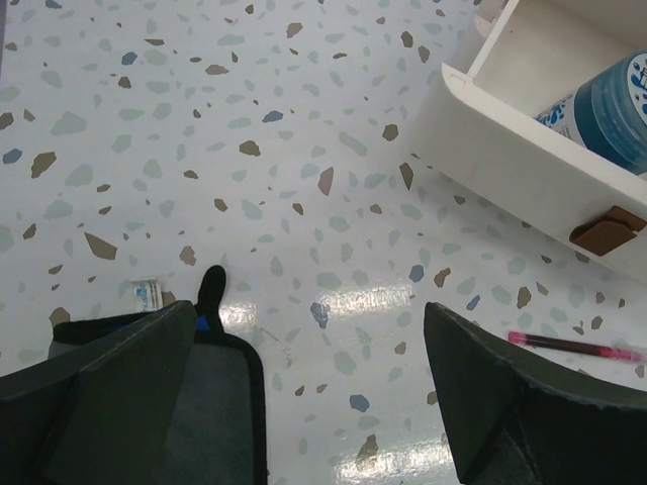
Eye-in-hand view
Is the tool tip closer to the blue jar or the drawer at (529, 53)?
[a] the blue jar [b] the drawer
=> a
